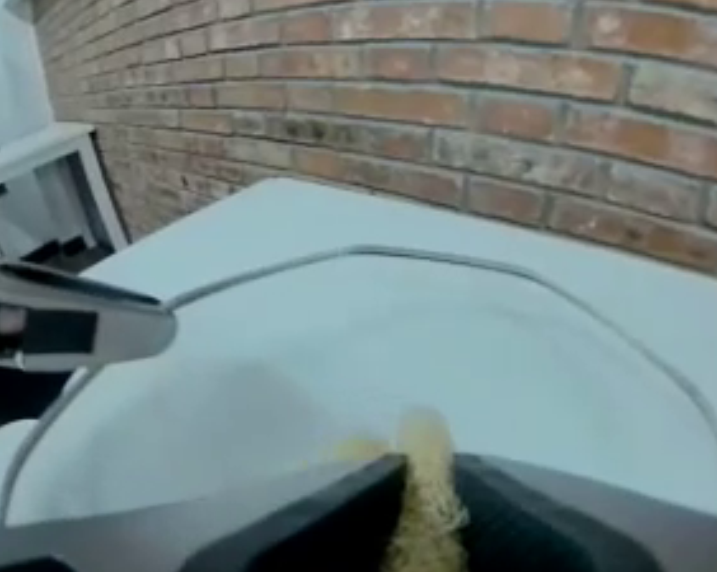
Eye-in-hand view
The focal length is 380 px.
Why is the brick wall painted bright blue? It isn't; the bricks are reddish-brown.
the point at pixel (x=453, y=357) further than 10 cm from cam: yes
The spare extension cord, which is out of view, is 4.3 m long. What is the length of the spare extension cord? 4.3 m
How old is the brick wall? Can't tell from the photo.
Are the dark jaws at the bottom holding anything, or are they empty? They appear to be holding something yellowish and fuzzy-looking.
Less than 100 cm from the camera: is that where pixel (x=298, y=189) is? yes
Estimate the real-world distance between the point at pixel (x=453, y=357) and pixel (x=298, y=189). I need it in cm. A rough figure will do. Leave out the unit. 37
